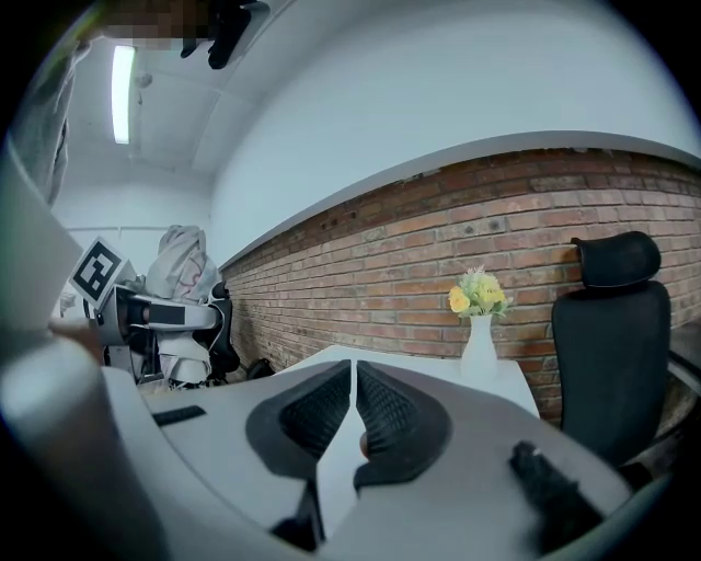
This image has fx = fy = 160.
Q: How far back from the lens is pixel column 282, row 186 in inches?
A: approximately 33.0 in
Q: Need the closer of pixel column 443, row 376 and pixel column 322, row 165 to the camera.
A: pixel column 443, row 376
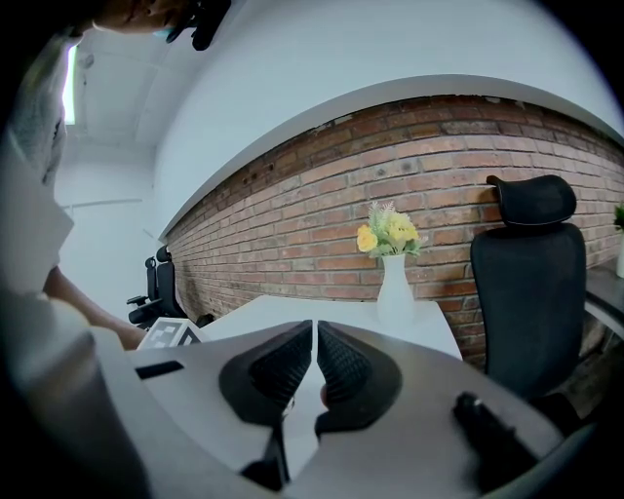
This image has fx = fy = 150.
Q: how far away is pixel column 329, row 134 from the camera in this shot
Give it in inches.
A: approximately 19.0 in
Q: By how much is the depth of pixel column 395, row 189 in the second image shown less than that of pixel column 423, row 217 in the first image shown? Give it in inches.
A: 5.5 in
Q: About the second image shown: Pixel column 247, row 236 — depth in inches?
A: approximately 30.7 in
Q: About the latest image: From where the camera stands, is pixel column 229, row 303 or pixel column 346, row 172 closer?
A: pixel column 346, row 172
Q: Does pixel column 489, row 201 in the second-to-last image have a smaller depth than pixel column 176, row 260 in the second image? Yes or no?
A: yes
